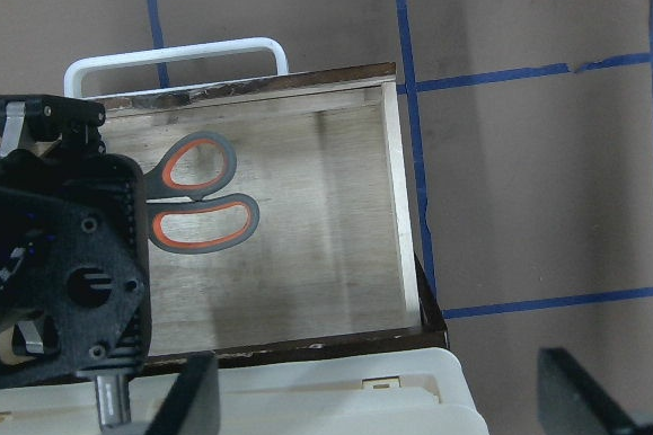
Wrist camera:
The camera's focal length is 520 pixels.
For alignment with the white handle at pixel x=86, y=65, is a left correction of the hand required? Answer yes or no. Yes.
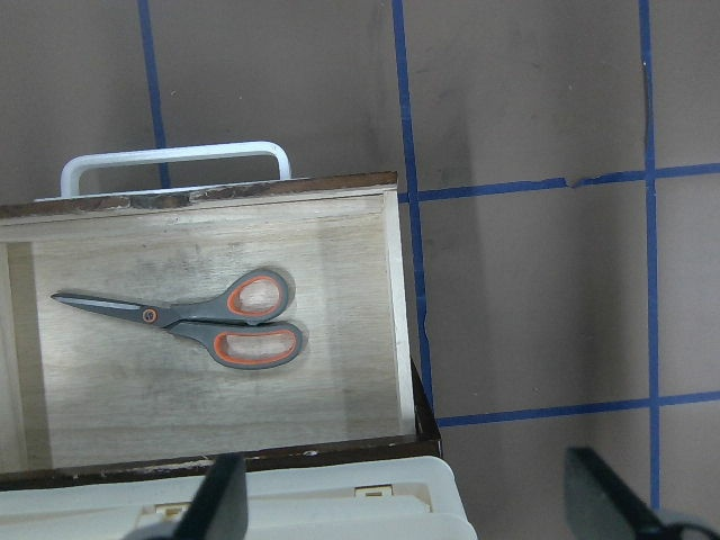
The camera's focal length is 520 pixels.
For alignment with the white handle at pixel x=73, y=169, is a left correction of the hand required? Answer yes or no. Yes.
